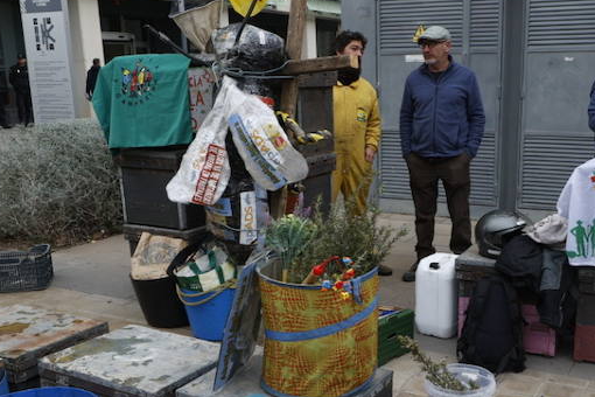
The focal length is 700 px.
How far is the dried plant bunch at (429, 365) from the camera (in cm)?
245.5
